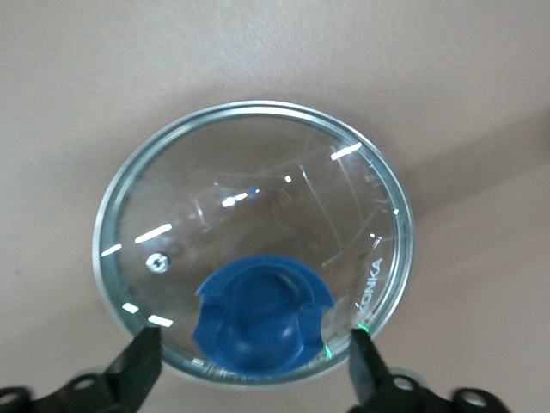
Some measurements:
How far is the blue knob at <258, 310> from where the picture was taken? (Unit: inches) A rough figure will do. 5 in.
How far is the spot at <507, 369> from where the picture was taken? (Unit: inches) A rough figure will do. 9 in.
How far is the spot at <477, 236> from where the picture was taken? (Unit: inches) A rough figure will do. 8 in.
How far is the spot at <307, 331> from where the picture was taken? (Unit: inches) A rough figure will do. 5 in.
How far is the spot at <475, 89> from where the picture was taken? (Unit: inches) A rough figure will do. 7 in.
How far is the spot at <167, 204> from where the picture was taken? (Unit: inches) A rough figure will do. 7 in.
